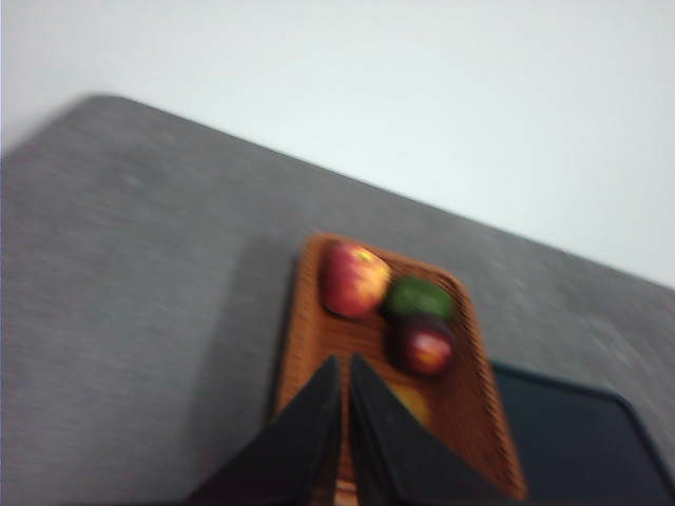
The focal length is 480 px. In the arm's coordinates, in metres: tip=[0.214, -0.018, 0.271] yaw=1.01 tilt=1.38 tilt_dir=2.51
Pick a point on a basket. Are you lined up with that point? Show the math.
Basket: pixel (301, 317)
Where the gripper would land if lowered vertically: below the image
Offset right in the image: about 0.022 m
Offset up in the image: about 0.231 m
Image right, in the arm's axes = (cos(yaw), sin(yaw)) = (cos(1.01), sin(1.01)) = (0.532, 0.847)
Image up, in the arm's axes = (-sin(yaw), cos(yaw)) = (-0.847, 0.532)
Move = offset right * image right + offset up * image up = 0.022 * (0.532, 0.847) + 0.231 * (-0.847, 0.532) = (-0.184, 0.142) m
Target = tip + move = (0.214, -0.018) + (-0.184, 0.142) = (0.030, 0.124) m
Distance to move = sqrt((-0.184)^2 + 0.142^2) = 0.232 m
Lined up (within 0.02 m)? 0.232 >= 0.02, so no
